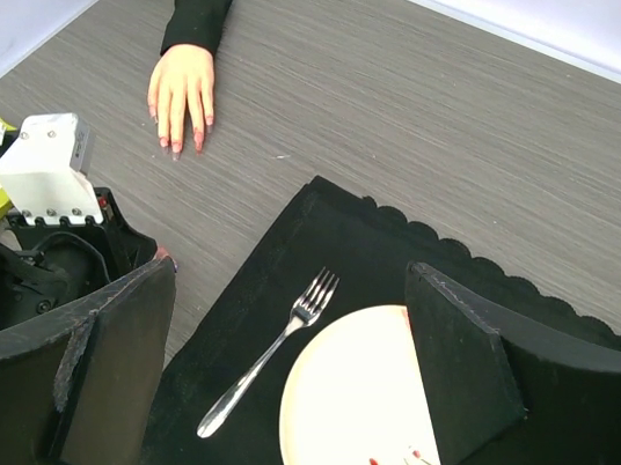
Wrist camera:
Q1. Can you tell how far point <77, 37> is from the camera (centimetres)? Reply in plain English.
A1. The camera is separated from point <77, 37> by 65.8 cm.

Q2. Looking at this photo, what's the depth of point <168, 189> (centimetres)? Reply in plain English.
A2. Along the camera's viewing axis, point <168, 189> is 53.5 cm out.

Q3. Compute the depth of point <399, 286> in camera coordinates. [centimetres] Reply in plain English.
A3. The estimated depth of point <399, 286> from the camera is 46.6 cm.

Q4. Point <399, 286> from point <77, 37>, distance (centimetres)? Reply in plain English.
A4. The straight-line distance between point <399, 286> and point <77, 37> is 59.4 cm.

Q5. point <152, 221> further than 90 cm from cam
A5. No

